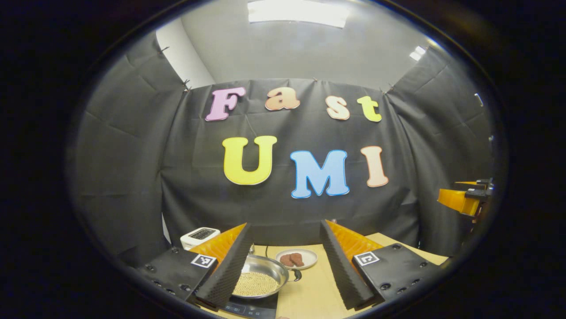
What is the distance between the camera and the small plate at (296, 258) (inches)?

21.9 in, roughly.

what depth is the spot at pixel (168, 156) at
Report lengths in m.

Somewhere near 0.843 m.

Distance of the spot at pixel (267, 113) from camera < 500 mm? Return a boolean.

false

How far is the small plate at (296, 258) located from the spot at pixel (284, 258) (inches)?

Just about 2.5 in.

